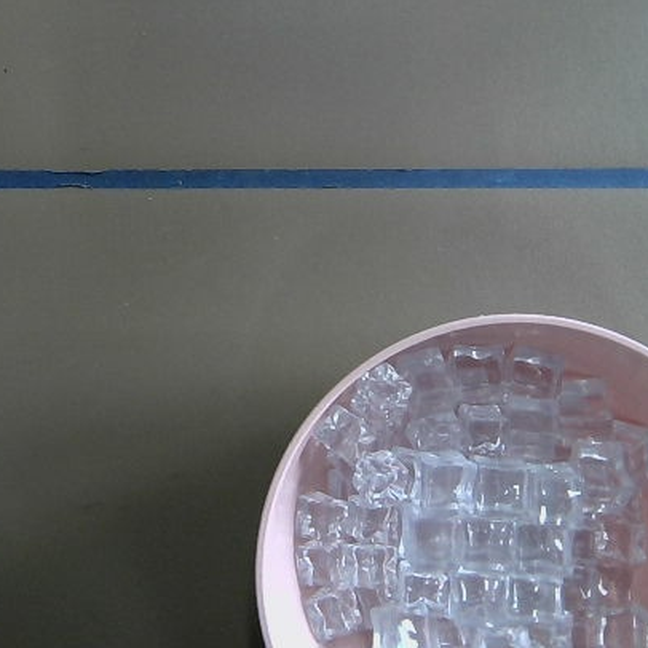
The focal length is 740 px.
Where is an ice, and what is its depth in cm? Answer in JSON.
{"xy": [331, 608], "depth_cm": 32.9}
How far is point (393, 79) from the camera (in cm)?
38.2
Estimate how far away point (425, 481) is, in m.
0.33
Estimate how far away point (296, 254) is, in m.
0.38
